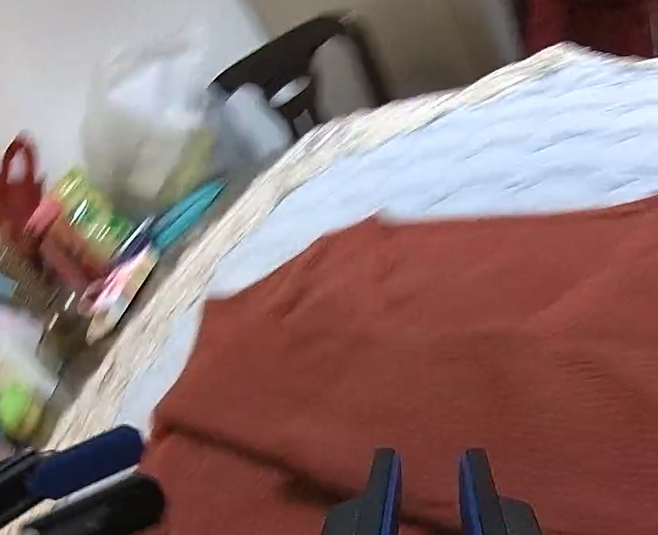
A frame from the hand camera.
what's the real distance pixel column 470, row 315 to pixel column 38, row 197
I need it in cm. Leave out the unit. 86.8
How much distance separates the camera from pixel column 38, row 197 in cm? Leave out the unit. 77.3
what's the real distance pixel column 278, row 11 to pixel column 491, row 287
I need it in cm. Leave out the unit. 122.6
